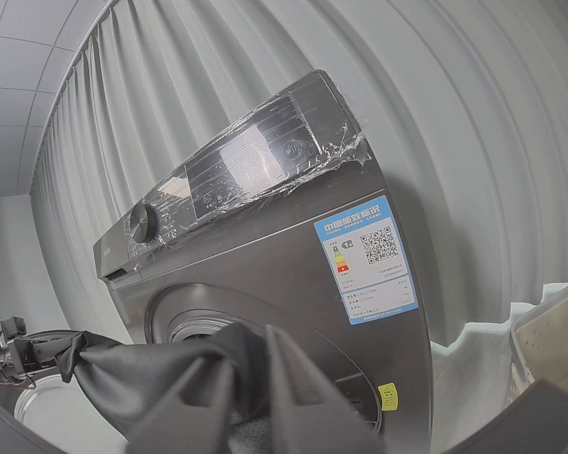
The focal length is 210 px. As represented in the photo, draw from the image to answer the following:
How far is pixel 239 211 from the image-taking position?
0.680 ft

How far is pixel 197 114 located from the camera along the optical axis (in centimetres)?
76.6

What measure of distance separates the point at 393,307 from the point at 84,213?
6.654 feet

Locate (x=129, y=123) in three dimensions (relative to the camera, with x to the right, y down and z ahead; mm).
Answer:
(-883, -605, 931)

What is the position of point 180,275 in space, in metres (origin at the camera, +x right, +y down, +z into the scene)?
(-0.141, 0.070, 0.266)

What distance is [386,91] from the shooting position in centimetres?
59.4

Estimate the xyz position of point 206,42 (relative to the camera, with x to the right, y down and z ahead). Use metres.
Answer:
(-0.327, -0.857, 0.718)

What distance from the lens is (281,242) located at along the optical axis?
0.671ft

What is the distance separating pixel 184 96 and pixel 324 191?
96.0 centimetres

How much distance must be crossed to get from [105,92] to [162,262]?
161.9 cm

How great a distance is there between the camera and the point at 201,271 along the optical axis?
25.0cm

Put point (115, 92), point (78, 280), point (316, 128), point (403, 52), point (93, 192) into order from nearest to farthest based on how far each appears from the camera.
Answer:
point (316, 128) < point (403, 52) < point (115, 92) < point (93, 192) < point (78, 280)

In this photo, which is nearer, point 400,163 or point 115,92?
point 400,163

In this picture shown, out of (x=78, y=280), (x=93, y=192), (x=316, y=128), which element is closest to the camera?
(x=316, y=128)

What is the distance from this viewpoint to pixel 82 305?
154.1 cm

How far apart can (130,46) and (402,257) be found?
175.7 cm

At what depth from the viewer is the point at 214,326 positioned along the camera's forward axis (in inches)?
10.87

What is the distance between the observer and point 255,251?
0.216 m

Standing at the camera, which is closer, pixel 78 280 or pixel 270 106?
pixel 270 106

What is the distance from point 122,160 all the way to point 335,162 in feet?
4.268

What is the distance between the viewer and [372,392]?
212 mm

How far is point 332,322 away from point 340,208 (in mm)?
117
